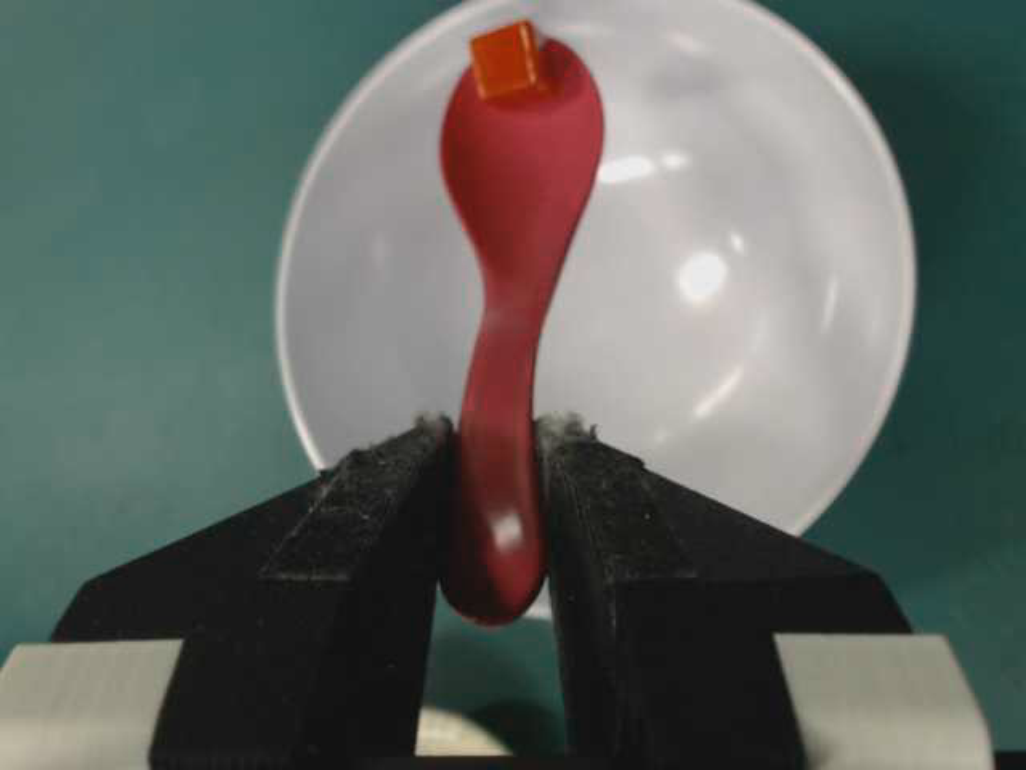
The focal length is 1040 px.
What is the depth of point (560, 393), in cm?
29.8
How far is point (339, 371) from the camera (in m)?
0.28
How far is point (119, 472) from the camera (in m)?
0.36
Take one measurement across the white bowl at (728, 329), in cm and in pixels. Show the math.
Physical size ≈ 14.9 cm
Edge pixels: (294, 201), (913, 287)
Size in pixels = sqrt((913 - 294)^2 + (287 - 201)^2) = 625 px
